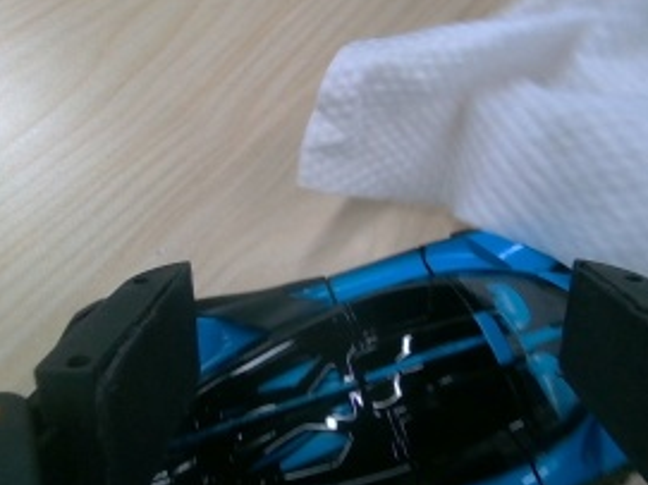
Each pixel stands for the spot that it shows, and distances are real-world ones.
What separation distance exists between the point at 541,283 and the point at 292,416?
6.4 centimetres

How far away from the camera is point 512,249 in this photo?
0.421 feet

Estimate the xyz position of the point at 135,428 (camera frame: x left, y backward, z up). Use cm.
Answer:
(2.5, -6.8, -2.5)

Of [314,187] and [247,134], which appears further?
[247,134]

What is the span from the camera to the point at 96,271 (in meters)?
0.149

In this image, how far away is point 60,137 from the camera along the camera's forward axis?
7.07 inches

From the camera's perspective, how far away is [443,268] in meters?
0.123

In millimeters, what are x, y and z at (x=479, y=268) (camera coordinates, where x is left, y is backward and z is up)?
(-37, -123, -6)

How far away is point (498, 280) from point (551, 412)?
0.031 metres

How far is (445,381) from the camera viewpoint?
9.7cm

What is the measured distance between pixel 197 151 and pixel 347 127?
0.060m

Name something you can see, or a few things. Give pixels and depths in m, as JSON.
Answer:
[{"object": "blue-and-black toy car", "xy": [386, 393], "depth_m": 0.096}]

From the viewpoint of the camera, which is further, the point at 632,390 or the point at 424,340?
the point at 424,340

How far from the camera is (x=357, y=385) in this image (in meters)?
0.097

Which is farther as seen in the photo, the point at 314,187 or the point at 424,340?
the point at 314,187

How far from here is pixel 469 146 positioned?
0.139 meters

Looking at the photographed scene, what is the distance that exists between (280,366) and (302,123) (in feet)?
0.360

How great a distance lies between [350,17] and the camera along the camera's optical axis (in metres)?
0.226
